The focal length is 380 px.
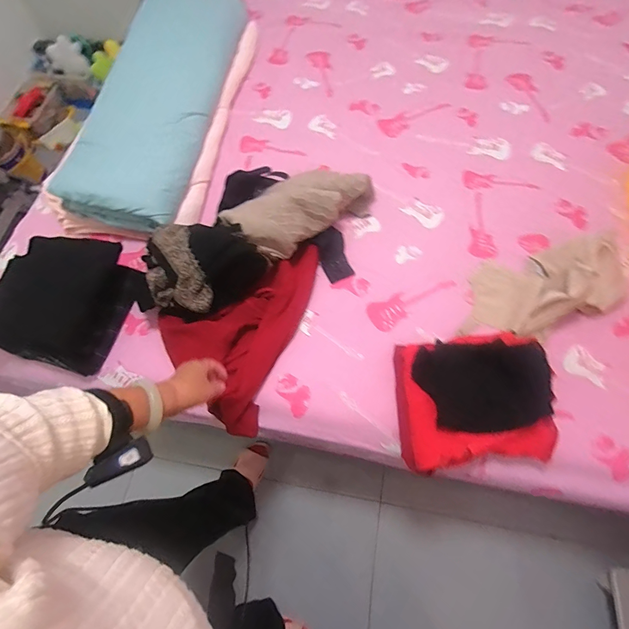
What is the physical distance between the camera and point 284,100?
1155 millimetres

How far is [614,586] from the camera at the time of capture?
1.032m

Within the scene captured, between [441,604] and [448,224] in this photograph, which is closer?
[448,224]

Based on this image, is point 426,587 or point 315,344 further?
point 426,587

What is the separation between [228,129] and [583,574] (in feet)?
5.397

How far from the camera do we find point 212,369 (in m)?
0.627

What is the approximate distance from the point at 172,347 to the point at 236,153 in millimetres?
594

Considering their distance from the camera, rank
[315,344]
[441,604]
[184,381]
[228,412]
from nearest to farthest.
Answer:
[184,381] < [228,412] < [315,344] < [441,604]

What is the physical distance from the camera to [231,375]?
77.2cm

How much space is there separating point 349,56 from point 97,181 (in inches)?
35.95

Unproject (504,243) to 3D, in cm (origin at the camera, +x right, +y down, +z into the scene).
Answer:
(47.9, -17.9, 94.7)

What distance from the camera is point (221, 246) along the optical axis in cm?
77.4

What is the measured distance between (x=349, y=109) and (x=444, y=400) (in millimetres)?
902

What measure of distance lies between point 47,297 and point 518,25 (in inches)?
64.55

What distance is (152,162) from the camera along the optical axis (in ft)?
2.920

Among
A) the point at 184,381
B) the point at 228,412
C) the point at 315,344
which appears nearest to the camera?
the point at 184,381

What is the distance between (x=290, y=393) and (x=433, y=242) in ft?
1.702

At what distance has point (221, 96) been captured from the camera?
1076 millimetres

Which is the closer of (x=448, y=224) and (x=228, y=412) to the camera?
(x=228, y=412)

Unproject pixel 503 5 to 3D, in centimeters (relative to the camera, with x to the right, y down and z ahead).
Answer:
(65.9, -107.9, 131.1)

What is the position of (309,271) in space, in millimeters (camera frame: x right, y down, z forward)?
(-11, -102, 899)

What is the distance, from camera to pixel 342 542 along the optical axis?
3.963 feet

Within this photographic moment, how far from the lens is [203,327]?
0.809 m
